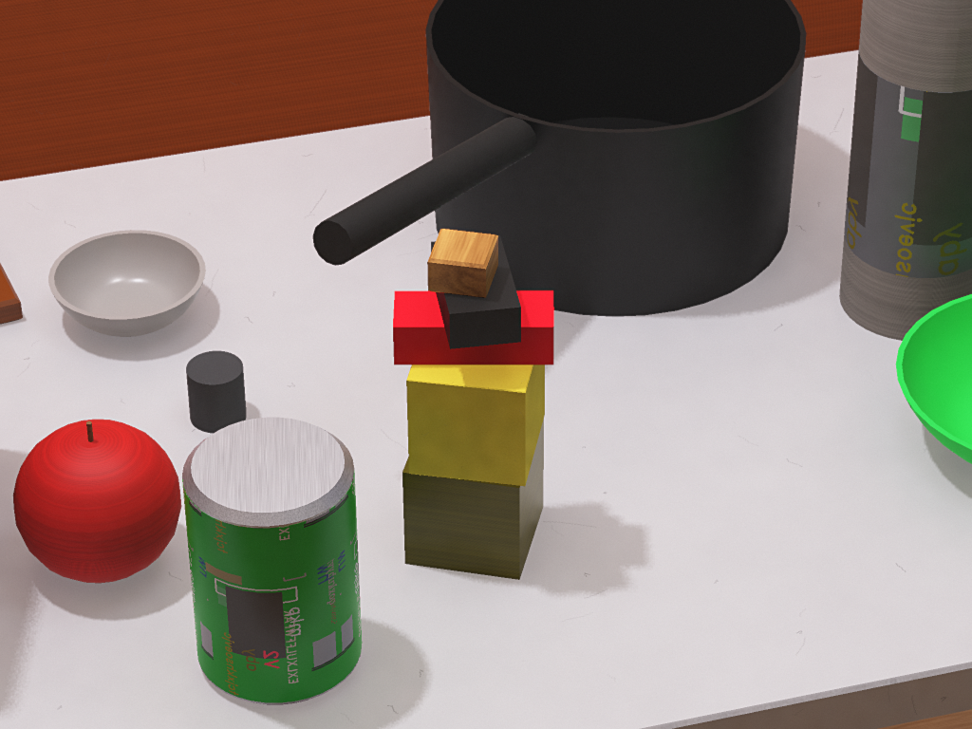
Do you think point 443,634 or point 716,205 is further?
point 716,205

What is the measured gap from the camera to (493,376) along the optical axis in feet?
4.32

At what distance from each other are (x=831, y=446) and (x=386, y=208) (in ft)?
0.84

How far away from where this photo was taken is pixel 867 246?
1.50 meters

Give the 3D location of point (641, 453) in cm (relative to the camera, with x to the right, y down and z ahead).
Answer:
(7.6, 4.4, 144.6)

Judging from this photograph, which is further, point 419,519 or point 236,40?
point 236,40

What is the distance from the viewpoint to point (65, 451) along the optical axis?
133.7 centimetres

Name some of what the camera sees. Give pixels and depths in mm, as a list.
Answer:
- can [273, 559]: 1248 mm
- cube [475, 420]: 1320 mm

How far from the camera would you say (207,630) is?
4.233ft

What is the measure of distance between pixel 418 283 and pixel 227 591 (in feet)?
1.11

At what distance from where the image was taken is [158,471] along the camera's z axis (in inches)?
52.89

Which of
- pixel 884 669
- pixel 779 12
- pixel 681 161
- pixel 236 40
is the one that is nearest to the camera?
pixel 884 669

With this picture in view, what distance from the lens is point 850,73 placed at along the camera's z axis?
1734 mm

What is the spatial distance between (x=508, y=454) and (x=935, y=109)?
0.941 ft

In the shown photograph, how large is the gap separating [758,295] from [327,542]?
0.38 m

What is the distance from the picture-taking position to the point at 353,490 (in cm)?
126.6

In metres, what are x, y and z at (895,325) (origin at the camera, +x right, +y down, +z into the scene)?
(0.211, -0.020, 1.515)

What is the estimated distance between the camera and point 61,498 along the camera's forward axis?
1.33m
